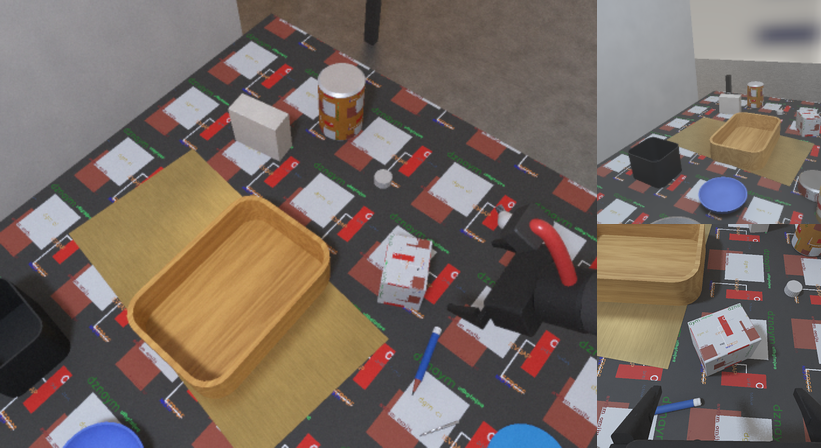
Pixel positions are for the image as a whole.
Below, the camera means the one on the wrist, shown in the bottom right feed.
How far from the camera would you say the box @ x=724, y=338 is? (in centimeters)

21.7 cm

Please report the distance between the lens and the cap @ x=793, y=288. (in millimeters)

318 mm

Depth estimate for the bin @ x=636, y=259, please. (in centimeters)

36.5 cm

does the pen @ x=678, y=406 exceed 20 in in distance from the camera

no

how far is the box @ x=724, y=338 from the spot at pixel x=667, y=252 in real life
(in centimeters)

25.5 cm

